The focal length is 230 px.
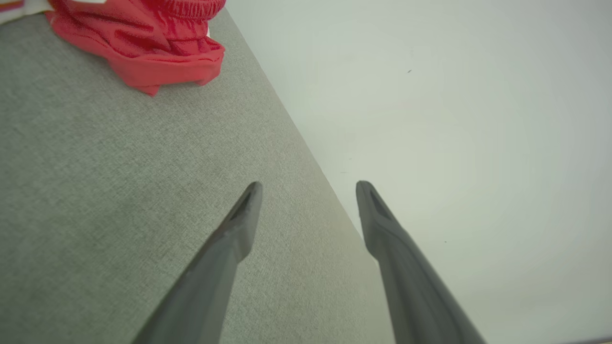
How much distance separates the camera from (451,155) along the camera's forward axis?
0.61 meters

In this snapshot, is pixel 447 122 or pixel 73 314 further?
pixel 447 122

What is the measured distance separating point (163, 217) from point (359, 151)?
1.812 ft

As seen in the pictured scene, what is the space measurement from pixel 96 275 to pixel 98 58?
13.6 centimetres

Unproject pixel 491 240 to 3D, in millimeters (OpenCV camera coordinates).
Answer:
(616, 193, 752)

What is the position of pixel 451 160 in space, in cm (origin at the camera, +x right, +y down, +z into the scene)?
(39.3, -6.2, 62.2)

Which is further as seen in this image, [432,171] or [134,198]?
[432,171]

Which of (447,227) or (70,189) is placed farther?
(447,227)

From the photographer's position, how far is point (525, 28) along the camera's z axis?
0.45 meters

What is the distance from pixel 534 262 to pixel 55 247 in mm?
1177

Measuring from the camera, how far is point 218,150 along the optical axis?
0.21 m

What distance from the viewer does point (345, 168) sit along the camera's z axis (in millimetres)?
669

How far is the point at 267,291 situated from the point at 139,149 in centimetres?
15.5

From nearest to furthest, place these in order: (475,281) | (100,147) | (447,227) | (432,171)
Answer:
(100,147)
(432,171)
(447,227)
(475,281)

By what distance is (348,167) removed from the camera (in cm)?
66.7

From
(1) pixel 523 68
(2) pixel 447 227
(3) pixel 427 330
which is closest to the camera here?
(3) pixel 427 330

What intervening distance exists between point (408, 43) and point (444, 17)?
83 mm

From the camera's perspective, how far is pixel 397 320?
6.5 cm

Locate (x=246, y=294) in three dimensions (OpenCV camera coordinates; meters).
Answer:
(-0.051, 0.093, 0.191)

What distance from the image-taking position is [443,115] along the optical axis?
1.853 feet

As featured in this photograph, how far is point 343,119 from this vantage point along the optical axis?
596 millimetres

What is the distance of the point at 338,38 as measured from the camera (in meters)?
0.50

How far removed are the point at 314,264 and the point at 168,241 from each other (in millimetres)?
188
